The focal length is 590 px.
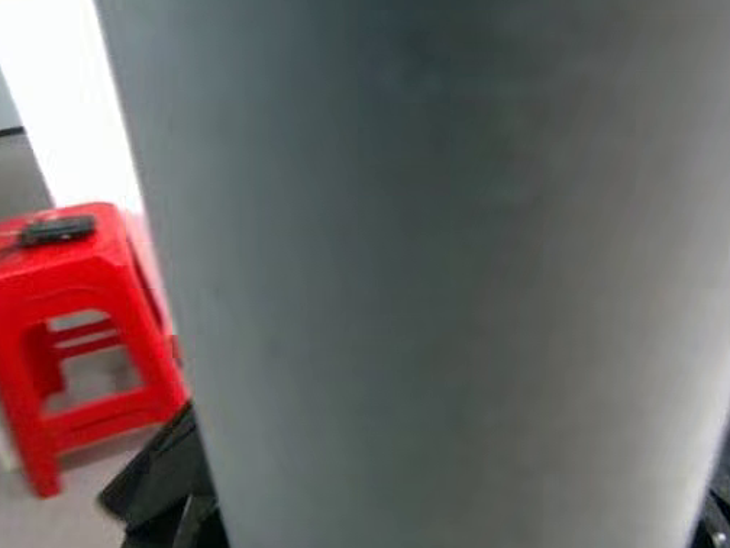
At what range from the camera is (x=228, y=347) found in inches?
2.10

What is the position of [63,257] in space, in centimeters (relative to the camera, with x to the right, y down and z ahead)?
(-51.1, -2.9, 97.4)

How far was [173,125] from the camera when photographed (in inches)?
1.82

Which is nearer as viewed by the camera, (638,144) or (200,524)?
(638,144)

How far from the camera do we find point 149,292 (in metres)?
1.065

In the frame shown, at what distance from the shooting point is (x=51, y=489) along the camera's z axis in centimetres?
109.6

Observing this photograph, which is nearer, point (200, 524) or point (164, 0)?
point (164, 0)

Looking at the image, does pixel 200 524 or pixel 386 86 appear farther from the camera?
pixel 200 524

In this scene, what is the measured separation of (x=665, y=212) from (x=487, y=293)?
0.014 metres

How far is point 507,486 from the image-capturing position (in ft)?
0.169

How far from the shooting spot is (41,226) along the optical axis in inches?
40.93

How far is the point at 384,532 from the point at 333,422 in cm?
1.3

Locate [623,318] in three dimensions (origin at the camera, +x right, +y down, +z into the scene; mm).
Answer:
(20, 3, 45)

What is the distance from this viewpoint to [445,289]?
1.74 inches

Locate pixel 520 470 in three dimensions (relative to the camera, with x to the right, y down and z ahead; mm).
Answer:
(13, 17, 51)

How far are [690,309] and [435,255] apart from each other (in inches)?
0.83

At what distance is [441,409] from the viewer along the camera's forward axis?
49 millimetres

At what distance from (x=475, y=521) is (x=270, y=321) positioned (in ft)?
0.086

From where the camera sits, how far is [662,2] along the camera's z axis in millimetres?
37
